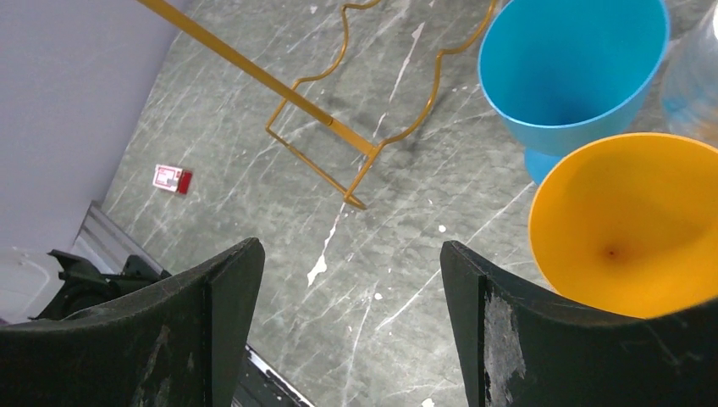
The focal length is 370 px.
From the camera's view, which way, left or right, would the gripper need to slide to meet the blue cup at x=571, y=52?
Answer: right
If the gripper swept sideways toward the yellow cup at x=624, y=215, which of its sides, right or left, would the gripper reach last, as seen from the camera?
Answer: right
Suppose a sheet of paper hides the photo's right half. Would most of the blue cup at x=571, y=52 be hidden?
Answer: yes
